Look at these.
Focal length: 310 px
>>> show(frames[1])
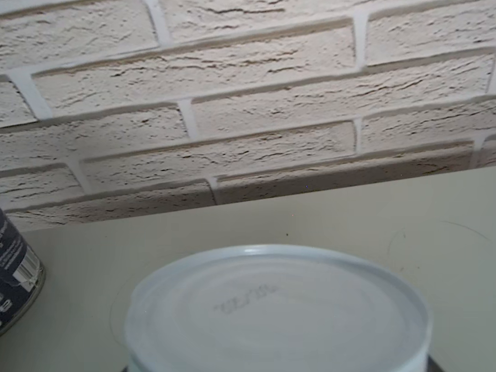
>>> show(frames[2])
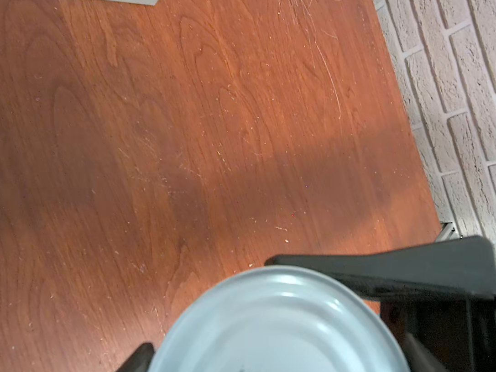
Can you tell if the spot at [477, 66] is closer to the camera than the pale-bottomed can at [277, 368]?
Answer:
no
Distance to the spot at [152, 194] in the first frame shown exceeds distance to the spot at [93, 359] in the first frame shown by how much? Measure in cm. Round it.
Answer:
22
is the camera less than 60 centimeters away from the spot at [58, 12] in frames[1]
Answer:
yes
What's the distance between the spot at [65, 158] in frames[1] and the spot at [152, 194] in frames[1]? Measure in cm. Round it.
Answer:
10
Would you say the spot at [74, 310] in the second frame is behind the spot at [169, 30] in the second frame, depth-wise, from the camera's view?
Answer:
no
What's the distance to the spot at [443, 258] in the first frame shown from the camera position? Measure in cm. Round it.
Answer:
16
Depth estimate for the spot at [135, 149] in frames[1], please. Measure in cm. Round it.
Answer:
36
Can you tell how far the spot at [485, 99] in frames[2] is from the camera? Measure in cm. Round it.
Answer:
55
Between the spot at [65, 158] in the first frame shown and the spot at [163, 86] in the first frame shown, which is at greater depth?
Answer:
spot at [65, 158] in the first frame shown
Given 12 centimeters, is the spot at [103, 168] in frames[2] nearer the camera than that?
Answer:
no
